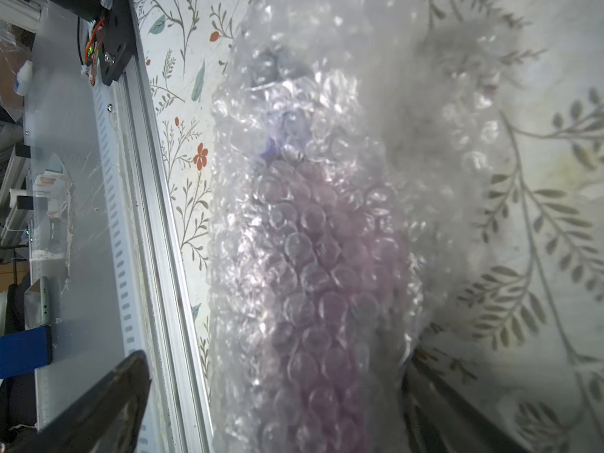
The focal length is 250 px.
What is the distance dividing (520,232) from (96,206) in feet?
1.29

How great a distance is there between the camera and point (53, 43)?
0.42 m

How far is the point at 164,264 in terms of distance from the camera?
21.8 cm

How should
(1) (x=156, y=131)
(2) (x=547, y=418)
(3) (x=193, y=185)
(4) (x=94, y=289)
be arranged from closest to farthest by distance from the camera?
(2) (x=547, y=418), (3) (x=193, y=185), (1) (x=156, y=131), (4) (x=94, y=289)

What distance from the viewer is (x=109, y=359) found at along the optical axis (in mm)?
271

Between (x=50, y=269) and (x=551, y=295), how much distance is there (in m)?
0.62

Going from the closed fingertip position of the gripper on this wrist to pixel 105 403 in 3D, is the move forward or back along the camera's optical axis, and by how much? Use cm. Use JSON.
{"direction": "back", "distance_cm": 2.6}

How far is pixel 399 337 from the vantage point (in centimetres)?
8.7

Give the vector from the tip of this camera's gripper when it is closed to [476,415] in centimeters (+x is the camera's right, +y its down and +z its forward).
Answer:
(5.2, -0.7, -2.8)

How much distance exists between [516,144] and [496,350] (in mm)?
70

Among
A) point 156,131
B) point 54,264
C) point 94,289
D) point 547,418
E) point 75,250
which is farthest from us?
point 54,264

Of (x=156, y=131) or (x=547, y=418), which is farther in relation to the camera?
(x=156, y=131)

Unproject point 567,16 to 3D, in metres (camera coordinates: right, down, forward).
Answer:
(0.088, -0.065, 0.094)

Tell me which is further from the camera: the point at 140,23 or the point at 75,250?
the point at 75,250

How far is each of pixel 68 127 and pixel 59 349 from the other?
336mm

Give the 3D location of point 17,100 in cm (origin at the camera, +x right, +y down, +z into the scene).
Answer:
(-71.6, -29.6, 55.7)

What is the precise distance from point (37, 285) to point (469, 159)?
65.5 cm

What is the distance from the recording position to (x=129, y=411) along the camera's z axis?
0.08 metres

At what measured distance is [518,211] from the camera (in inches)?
3.93

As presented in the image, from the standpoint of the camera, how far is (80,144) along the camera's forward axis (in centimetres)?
33.4

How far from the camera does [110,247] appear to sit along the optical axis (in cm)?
27.5

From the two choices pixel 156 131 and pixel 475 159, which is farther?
pixel 156 131

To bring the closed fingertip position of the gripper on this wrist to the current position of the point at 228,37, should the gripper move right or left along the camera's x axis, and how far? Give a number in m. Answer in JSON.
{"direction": "left", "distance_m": 0.043}

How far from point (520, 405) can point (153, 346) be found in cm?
25.3

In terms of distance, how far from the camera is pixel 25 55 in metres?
0.50

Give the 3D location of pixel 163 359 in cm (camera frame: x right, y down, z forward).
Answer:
(-12.5, 11.1, 21.6)

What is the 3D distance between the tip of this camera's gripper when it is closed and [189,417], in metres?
0.16
